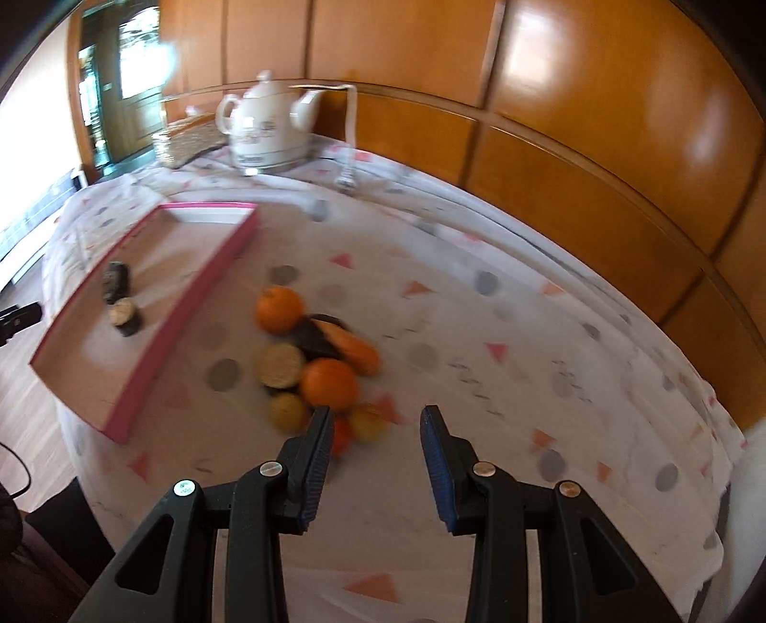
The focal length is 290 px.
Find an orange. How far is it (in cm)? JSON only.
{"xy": [280, 308], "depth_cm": 22.1}
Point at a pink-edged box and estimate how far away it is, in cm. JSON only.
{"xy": [176, 251], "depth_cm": 29.3}
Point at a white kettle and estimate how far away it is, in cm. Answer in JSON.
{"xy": [267, 126], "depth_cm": 37.2}
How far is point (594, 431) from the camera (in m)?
0.22
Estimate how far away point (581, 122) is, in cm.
22.7
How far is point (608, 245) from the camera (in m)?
0.30
